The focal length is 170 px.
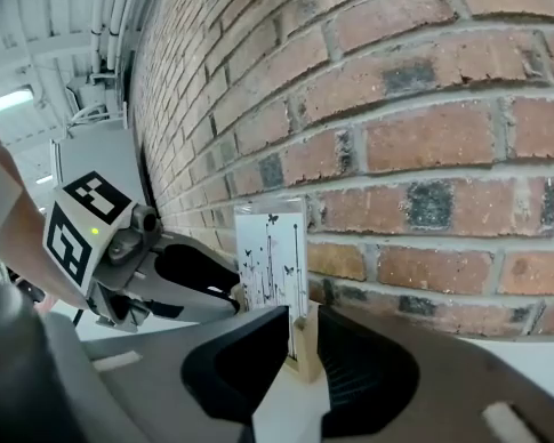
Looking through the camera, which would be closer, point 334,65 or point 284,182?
point 334,65

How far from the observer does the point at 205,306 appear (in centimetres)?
14.0

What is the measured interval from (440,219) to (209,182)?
15.87 inches

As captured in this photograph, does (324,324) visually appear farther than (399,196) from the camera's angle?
No

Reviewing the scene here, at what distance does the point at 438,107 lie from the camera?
8.1cm

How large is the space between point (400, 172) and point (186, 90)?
0.496 metres

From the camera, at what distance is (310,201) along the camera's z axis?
19.7 centimetres

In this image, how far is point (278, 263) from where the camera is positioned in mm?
133

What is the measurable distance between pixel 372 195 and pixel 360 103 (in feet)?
0.282

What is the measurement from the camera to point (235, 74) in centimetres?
22.0

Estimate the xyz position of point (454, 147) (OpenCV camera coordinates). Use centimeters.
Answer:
(12.9, -5.7, 8.2)

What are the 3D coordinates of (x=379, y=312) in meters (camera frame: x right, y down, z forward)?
(0.122, 0.112, 0.171)

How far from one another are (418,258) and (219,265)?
0.209 meters

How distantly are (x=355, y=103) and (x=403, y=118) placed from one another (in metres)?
0.045

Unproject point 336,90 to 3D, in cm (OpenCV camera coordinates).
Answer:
(5.2, -12.5, 13.4)

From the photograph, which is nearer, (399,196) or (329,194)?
(399,196)

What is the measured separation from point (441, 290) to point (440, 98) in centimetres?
17.1

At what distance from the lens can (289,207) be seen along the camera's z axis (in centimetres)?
12.0

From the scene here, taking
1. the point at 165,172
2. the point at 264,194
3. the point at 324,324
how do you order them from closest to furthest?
the point at 324,324 → the point at 264,194 → the point at 165,172

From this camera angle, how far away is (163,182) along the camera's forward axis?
2.469ft

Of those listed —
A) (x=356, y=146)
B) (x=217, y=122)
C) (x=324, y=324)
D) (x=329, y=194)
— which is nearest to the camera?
(x=324, y=324)

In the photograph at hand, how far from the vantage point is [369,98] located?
0.116 m

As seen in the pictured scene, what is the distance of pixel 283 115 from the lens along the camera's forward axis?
0.185m
